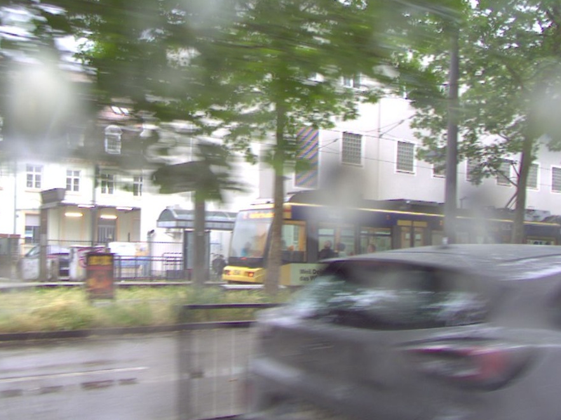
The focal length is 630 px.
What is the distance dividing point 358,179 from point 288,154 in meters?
4.76

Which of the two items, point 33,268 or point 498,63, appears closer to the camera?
point 498,63

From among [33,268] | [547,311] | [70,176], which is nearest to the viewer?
[547,311]

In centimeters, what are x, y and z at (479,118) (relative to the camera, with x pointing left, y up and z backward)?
(-561, 253, -1998)

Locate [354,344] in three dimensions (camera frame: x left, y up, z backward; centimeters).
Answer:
(-32, -58, -286)

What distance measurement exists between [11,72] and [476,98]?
9.49 ft

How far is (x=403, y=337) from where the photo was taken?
2778mm

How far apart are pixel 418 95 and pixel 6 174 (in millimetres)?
2699

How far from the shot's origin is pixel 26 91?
3874mm

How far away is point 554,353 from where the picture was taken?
112 inches

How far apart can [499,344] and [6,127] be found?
2.95m

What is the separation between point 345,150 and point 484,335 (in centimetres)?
2999

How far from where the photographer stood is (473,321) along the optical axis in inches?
113

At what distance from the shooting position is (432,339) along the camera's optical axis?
8.98 feet

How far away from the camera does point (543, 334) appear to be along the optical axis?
2937mm

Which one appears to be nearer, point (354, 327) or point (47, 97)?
point (354, 327)

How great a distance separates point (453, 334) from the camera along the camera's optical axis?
2.76m

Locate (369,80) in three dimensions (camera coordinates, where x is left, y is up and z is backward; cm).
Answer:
(-32, 48, -257)

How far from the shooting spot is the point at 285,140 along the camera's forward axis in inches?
1170

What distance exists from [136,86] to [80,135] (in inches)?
26.7

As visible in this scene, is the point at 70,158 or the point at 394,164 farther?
the point at 394,164

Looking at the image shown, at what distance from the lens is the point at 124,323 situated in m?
10.8

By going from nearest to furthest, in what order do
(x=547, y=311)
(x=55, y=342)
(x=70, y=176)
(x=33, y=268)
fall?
(x=547, y=311), (x=70, y=176), (x=55, y=342), (x=33, y=268)
